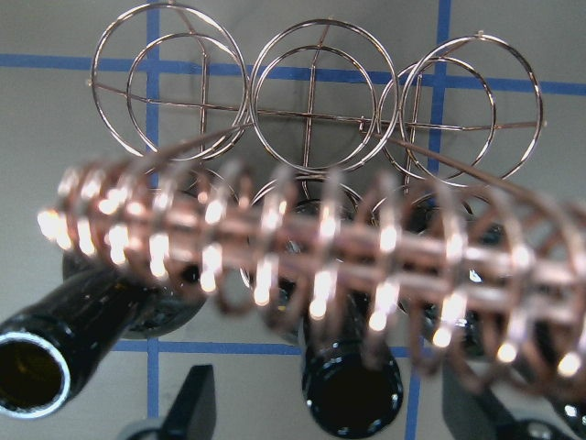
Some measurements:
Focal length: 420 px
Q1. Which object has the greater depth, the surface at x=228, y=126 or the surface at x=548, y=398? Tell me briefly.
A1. The more distant is the surface at x=228, y=126.

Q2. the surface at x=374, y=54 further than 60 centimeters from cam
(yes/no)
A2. No

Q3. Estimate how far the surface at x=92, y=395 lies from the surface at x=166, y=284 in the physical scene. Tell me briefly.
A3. They're about 27.0 centimeters apart.

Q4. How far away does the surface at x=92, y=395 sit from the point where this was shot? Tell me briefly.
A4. Maybe 37.8 centimeters.

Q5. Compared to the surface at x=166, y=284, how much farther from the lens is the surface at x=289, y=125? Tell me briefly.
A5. Looks like 17.1 centimeters.

